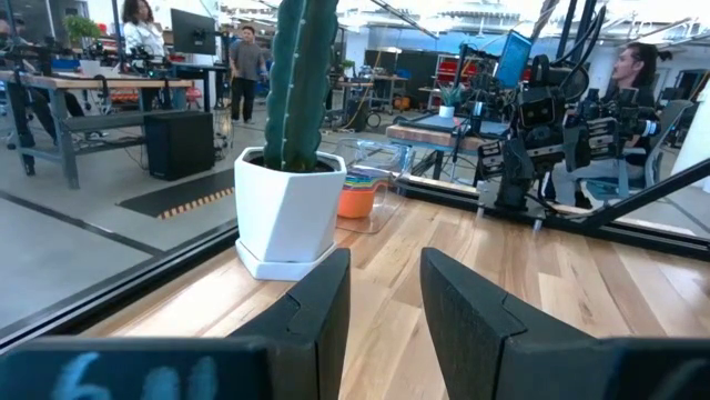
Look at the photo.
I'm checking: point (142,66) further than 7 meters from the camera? no
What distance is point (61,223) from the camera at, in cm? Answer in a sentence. The range from the camera to point (61,223) is 238.7 centimeters.
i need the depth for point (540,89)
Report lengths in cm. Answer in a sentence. The depth of point (540,89) is 51.3 centimeters.
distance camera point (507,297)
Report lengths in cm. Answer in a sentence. The camera sees point (507,297) at a depth of 7.3 centimeters.
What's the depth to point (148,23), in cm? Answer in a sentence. The z-distance from the camera to point (148,23) is 351.2 centimeters.
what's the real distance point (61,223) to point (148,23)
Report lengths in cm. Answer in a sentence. The segment joining point (61,223) and point (148,23) has a length of 221.5 centimeters.
